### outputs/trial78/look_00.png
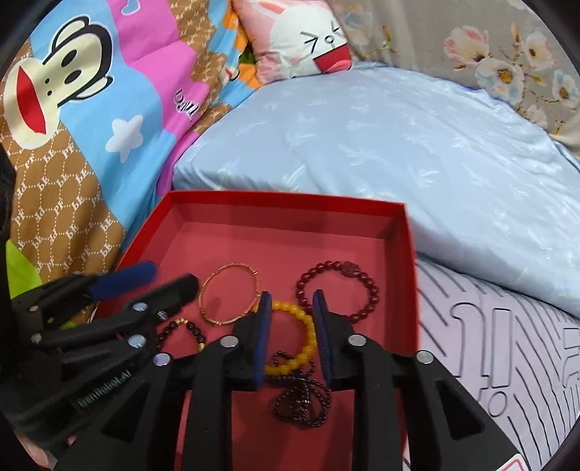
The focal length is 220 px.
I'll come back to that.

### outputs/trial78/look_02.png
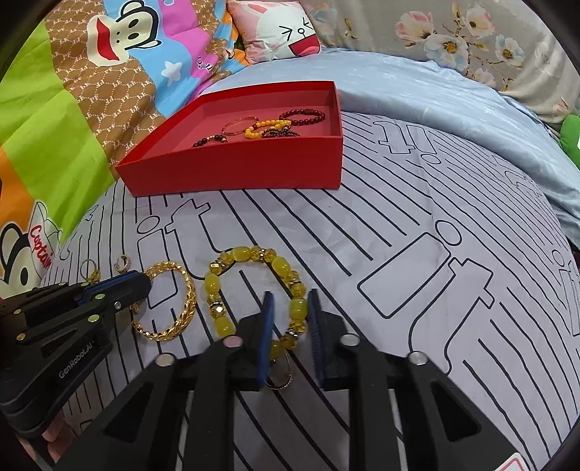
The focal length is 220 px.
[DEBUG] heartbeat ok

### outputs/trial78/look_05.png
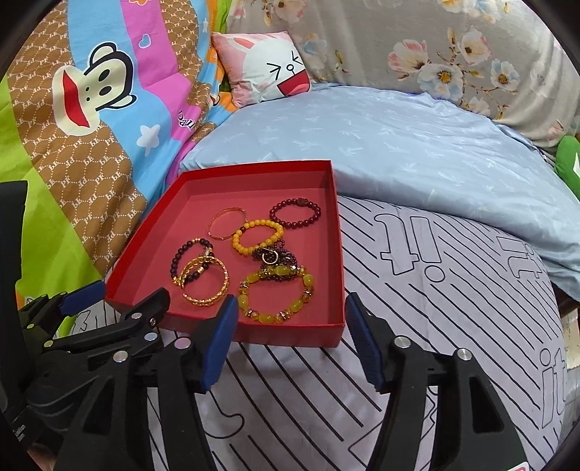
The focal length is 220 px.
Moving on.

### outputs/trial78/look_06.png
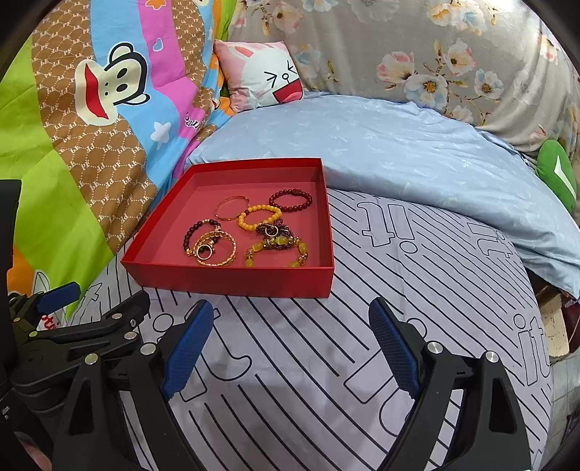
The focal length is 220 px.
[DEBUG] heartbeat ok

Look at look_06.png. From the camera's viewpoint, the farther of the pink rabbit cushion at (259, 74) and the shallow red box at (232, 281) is the pink rabbit cushion.
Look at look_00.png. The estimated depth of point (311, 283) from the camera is 18.7 centimetres.
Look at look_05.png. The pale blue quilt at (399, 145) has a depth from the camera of 36.9 centimetres.
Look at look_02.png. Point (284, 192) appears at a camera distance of 19.1 centimetres.
